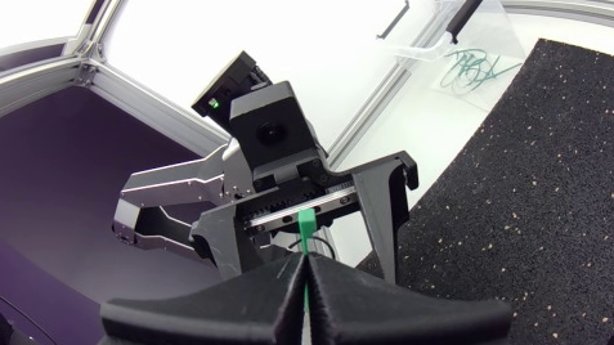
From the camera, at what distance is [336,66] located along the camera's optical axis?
0.728 metres

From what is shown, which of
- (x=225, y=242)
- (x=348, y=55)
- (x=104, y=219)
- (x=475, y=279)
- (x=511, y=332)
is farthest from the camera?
(x=104, y=219)

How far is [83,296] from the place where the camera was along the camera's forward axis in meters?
0.968

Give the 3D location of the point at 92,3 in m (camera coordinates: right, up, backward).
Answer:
(-0.520, 0.415, -0.474)

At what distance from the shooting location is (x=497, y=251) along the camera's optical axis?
0.296 meters

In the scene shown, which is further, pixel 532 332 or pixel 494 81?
pixel 494 81

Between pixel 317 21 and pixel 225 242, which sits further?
pixel 317 21

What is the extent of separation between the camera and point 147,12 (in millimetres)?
584

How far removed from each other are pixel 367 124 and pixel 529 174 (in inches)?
19.94

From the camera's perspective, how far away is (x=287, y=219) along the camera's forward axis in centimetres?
18.8

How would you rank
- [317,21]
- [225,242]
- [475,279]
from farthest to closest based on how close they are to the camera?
[317,21] > [475,279] > [225,242]

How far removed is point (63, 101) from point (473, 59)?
8.275 ft

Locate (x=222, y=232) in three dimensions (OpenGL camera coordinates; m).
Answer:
(-0.053, -0.037, -0.174)

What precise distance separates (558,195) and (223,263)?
36.1 centimetres

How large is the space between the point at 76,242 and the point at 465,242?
63.88 inches

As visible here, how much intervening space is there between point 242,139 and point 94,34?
71.8cm

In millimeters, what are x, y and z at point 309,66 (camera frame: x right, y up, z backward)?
(6, 273, -719)

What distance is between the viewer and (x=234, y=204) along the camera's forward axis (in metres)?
0.188

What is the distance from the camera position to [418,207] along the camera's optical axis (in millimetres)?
457

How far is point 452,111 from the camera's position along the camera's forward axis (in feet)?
1.682

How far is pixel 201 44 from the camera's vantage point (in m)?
0.651

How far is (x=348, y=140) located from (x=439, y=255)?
46.9 cm

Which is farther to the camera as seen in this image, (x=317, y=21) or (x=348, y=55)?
(x=348, y=55)
